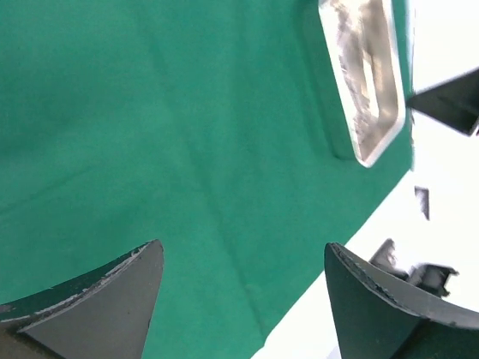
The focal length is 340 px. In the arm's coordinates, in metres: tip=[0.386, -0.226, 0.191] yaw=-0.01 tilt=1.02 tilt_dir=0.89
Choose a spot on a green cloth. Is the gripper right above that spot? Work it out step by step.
Green cloth: pixel (181, 123)
Spot straight below the gripper: (98, 206)
Offset right in the picture ~ 0.078 m
Offset up in the picture ~ 0.069 m
Picture right, in the arm's axes = (cos(yaw), sin(yaw)) = (cos(-0.01), sin(-0.01)) = (1.000, -0.010)
Picture up, in the arm's axes = (-sin(yaw), cos(yaw)) = (0.010, 1.000)
Move = offset right * picture right + offset up * picture up = 0.078 * (1.000, -0.010) + 0.069 * (0.010, 1.000) = (0.079, 0.068) m
Target = tip + move = (0.386, -0.226) + (0.079, 0.068) = (0.465, -0.158) m
Distance to move = sqrt(0.079**2 + 0.068**2) = 0.104 m
Lined up (within 0.02 m)? 0.104 >= 0.02, so no
